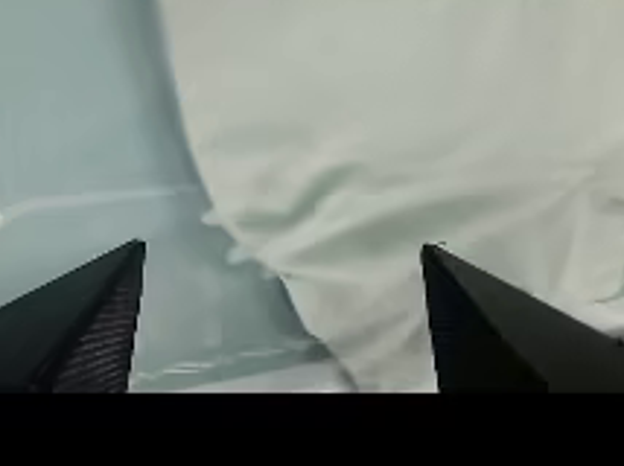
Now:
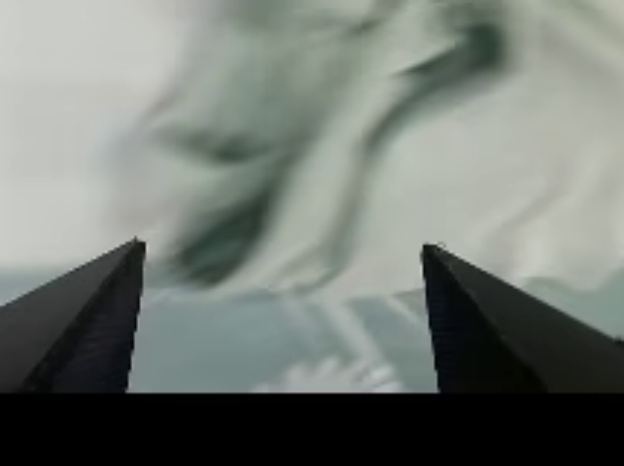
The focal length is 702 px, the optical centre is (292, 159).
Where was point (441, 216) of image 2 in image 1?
out of view
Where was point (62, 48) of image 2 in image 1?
out of view
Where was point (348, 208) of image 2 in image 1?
out of view
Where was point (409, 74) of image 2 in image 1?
out of view
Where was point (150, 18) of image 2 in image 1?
out of view
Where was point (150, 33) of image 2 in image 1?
out of view
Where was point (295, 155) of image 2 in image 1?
out of view
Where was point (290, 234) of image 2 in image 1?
out of view
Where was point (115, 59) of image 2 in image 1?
out of view
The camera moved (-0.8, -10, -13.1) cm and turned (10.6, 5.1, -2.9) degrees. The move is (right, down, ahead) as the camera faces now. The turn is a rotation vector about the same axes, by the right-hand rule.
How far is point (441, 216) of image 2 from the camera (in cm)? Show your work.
Same point in image 1: out of view, so can't triangulate
Depth ≈ 32.9 cm
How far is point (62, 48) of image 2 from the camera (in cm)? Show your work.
Same point in image 1: out of view, so can't triangulate
Depth ≈ 21.1 cm
